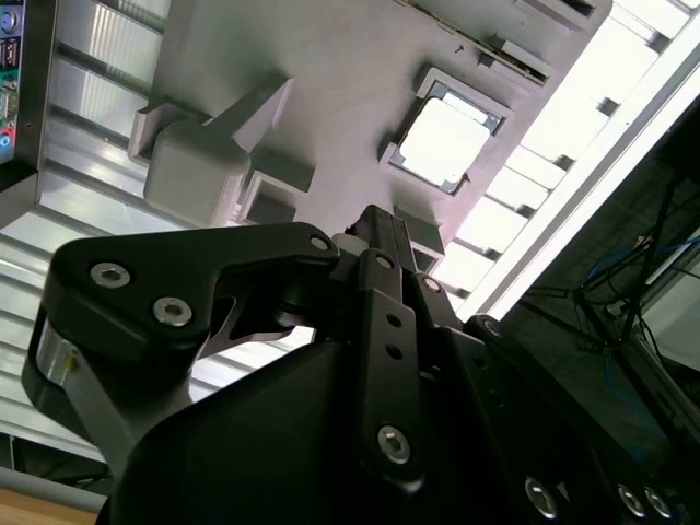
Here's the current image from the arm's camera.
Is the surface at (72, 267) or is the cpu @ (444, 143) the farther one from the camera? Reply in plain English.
Farther: the cpu @ (444, 143)
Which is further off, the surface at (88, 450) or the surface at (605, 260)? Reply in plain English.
I think the surface at (605, 260).
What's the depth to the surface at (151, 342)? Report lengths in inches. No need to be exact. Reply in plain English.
Close to 3 inches.
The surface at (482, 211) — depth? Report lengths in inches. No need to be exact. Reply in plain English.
12 inches from the camera.
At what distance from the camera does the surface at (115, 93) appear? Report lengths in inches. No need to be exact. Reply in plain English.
Approximately 11 inches.
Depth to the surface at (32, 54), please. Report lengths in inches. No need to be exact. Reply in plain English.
I'd say 10 inches.
